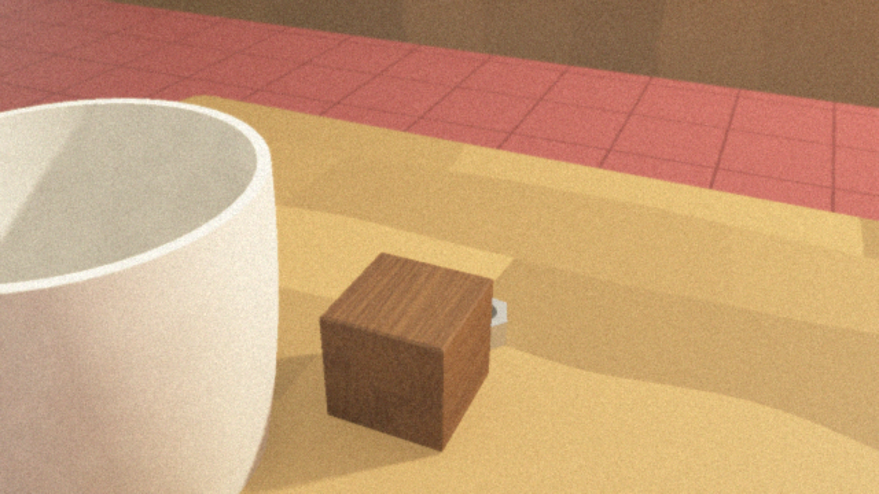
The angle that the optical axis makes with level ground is 32°.
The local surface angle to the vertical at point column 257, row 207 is 1°.
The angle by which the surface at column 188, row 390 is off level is 85°.
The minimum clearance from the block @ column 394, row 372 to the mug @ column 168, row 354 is 1.2 cm.
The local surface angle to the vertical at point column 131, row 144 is 2°.
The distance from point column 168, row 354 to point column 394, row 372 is 7.2 cm.
